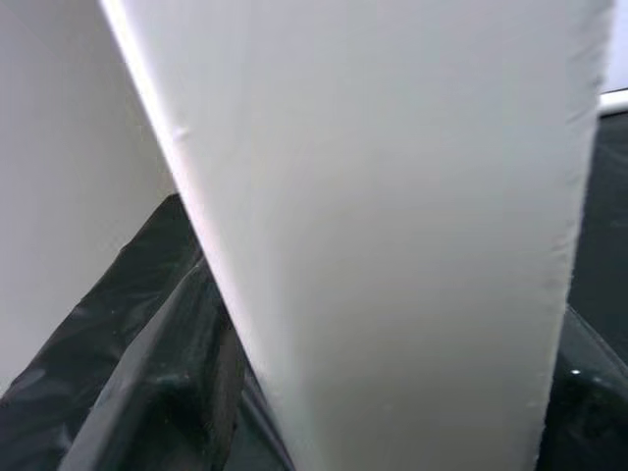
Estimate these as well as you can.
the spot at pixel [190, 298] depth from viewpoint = 0.07 meters.
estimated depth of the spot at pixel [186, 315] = 0.06 meters.
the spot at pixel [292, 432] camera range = 0.07 meters.
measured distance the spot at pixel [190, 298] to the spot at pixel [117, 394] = 0.02 meters.
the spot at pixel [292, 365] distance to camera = 0.06 meters.
